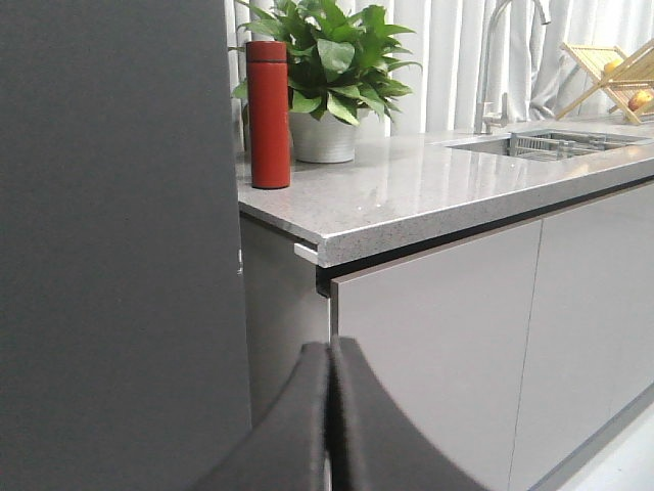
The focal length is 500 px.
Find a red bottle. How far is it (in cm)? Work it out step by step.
Position in the image: (264, 55)
Edges: (249, 115), (287, 114)
Size in pixels = √((287 - 249)² + (115 - 114)²) = 38 px
True size ≈ 6.7 cm
Distance = focal length × true size / size in pixels = 500 × 6.7 / 38 = 88.2 cm
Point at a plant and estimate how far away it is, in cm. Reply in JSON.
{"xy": [341, 60], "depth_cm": 102.0}
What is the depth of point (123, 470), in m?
0.492
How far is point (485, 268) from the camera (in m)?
0.902
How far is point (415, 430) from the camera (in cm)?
7.7
